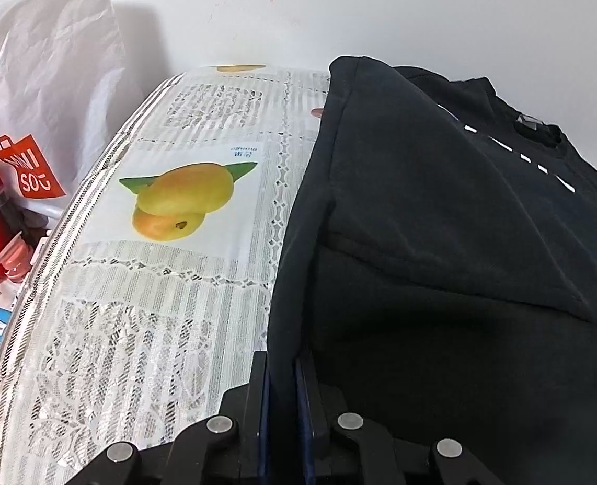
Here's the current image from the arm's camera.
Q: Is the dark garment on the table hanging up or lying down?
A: Lying down, partly folded
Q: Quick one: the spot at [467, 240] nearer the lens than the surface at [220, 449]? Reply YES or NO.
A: NO
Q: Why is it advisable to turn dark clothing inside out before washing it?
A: Turning it inside out reduces friction on the outer surface and helps the color fade more slowly.
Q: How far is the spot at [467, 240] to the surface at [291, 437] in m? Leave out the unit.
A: 0.121
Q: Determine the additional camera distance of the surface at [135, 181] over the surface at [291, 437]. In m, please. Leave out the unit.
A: 0.094
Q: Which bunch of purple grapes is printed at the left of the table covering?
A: The large printed fruit at the left of the covering are yellow-orange mangoes, not purple grapes.
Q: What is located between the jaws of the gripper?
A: The edge of a black garment
